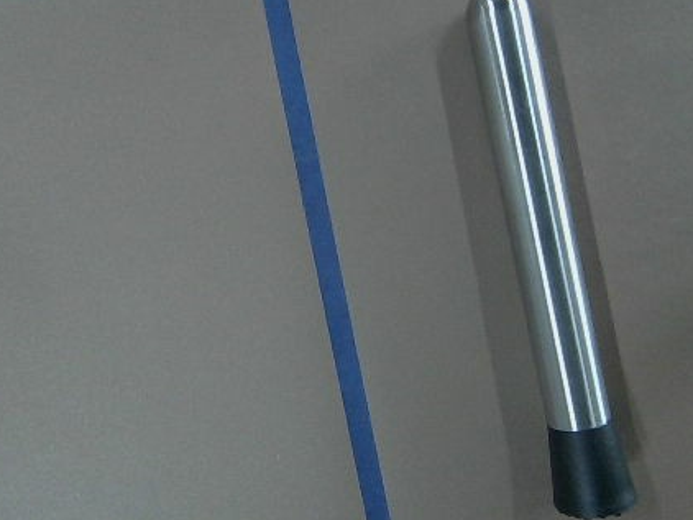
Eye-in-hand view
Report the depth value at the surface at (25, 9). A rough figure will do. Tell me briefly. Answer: The surface at (25, 9) is at a depth of 12 inches.
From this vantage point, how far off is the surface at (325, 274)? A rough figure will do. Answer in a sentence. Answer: The estimated depth of the surface at (325, 274) from the camera is 12 inches.
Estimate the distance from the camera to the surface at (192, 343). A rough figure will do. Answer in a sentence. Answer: The estimated depth of the surface at (192, 343) from the camera is 12 inches.
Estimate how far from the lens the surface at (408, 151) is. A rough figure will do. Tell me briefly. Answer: The surface at (408, 151) is at a depth of 12 inches.
